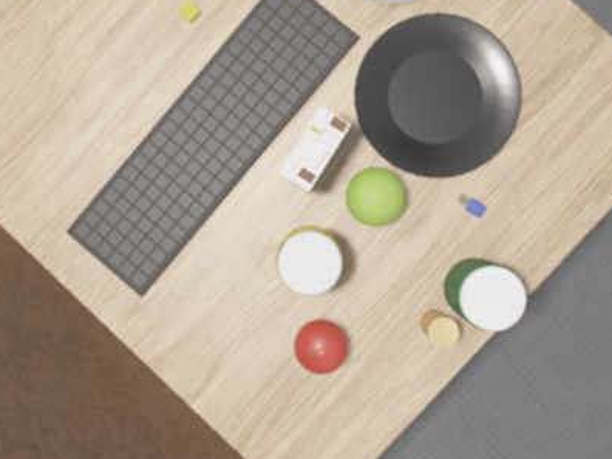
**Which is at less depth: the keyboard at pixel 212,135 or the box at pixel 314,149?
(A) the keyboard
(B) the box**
(B) the box

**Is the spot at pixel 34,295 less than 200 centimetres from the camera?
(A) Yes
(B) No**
(A) Yes

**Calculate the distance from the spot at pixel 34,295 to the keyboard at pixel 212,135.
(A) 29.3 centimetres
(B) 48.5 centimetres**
(A) 29.3 centimetres

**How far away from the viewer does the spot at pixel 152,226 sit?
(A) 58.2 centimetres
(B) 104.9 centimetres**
(B) 104.9 centimetres

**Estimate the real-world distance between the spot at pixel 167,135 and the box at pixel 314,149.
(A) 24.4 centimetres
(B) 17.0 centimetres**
(A) 24.4 centimetres

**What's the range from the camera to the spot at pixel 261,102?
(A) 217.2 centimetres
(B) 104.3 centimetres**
(B) 104.3 centimetres

